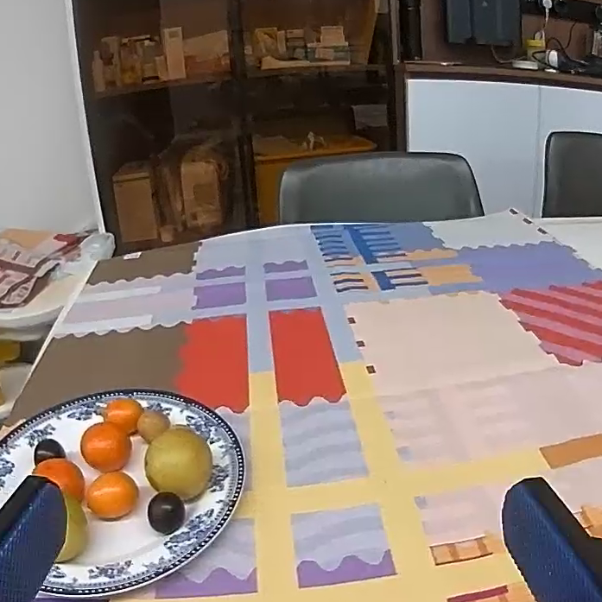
Query: If the camera were level and pointing due north, would the blue-and-white plate @ (x=124, y=556) be toward the west or east?
Result: West.
Query: Which way should I slide the picture under the crop box to centre the blue-and-white plate @ (x=124, y=556), left or right?
Result: Right.
